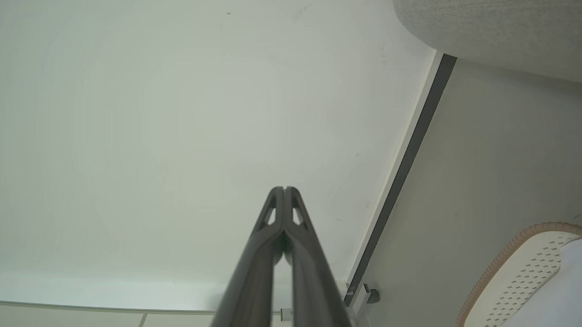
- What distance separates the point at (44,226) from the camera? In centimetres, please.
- 77.6 centimetres
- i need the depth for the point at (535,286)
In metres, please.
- 0.359 metres
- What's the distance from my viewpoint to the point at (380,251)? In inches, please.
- 37.1 inches
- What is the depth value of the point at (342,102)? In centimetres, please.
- 67.8 centimetres
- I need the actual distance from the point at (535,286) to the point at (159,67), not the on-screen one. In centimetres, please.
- 88.4 centimetres
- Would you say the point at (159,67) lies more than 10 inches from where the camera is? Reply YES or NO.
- YES
